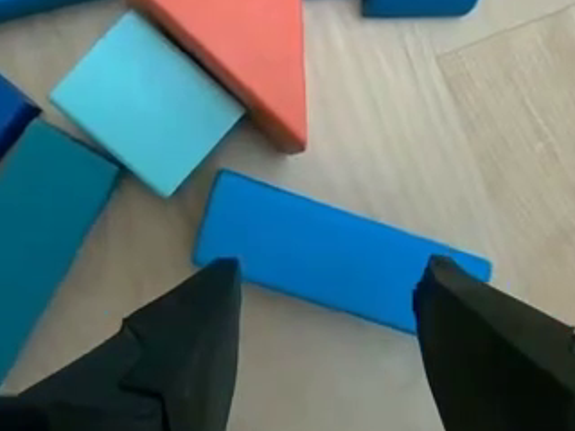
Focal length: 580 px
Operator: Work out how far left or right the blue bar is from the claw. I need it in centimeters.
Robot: right: 0.5
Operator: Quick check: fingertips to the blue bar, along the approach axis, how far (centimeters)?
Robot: 3.4
